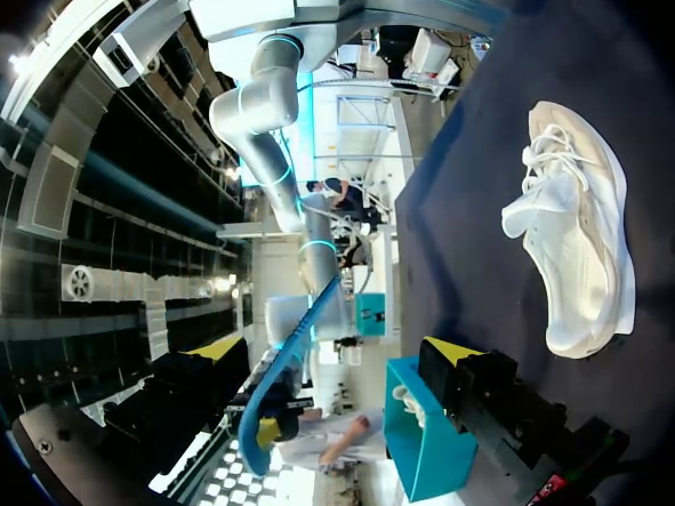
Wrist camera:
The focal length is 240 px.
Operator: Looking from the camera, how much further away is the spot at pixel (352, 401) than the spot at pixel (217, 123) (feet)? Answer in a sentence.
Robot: Depth difference is 18.5 feet.
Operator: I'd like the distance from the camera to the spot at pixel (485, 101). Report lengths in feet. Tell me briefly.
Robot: 1.1 feet.
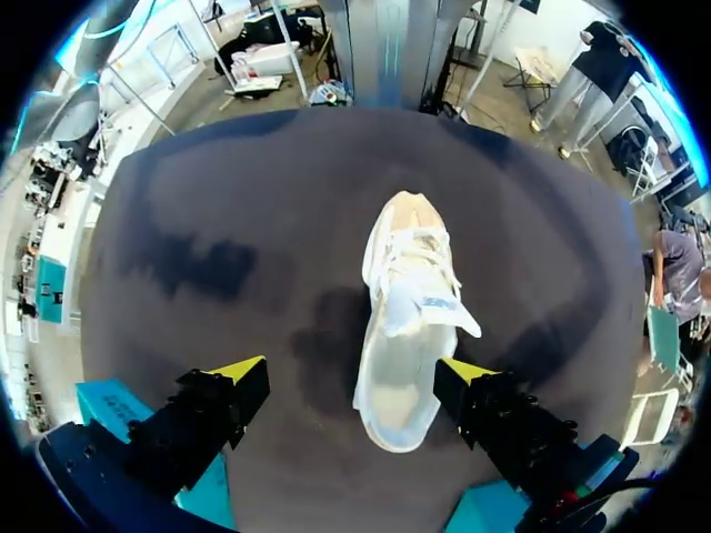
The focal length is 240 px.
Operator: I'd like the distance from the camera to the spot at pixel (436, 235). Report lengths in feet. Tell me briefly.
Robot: 0.7 feet.
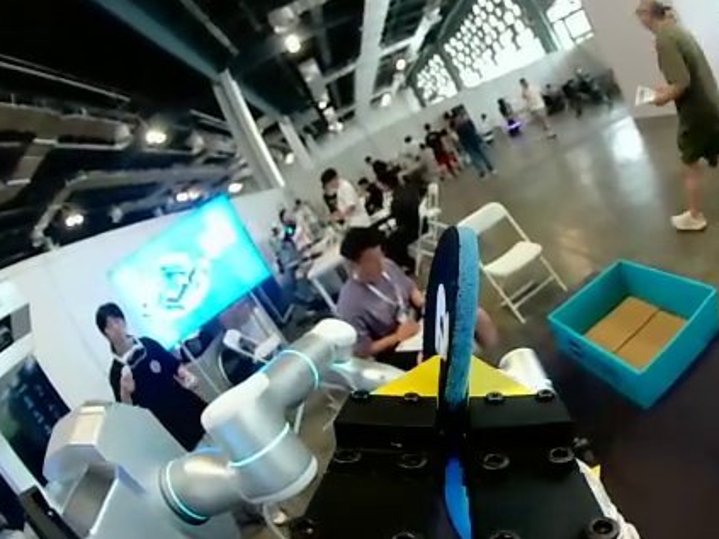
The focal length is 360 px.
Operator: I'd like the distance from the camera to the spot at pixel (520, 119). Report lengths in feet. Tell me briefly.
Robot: 21.7 feet.
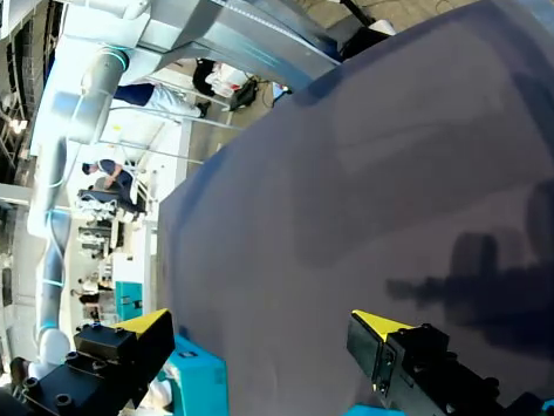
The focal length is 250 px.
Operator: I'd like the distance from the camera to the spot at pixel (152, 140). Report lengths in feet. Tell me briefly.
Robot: 12.7 feet.
